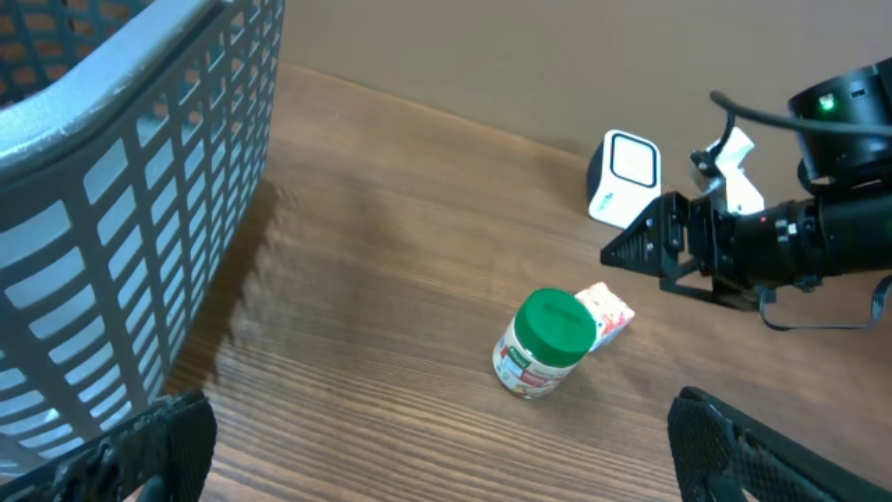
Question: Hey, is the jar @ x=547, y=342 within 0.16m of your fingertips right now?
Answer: No

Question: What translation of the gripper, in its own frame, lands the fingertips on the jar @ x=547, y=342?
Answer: 0.080m to the right, 0.151m down, 0.221m forward

